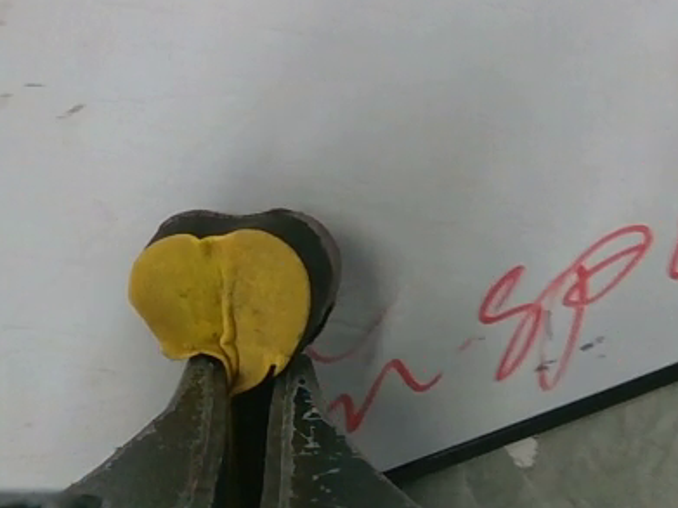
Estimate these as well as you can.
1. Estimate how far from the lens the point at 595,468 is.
roughly 18.2 cm
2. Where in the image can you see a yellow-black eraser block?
231,295
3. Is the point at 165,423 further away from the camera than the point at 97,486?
yes
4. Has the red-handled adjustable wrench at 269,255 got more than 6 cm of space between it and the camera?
can't see any red-handled adjustable wrench
